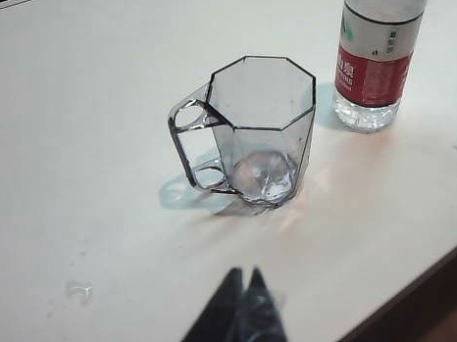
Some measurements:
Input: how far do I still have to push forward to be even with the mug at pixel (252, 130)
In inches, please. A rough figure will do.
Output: 7 in.
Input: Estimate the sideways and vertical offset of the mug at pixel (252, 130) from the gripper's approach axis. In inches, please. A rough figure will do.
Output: 1 in left, then 3 in down.
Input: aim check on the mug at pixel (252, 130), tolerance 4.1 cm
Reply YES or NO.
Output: NO.
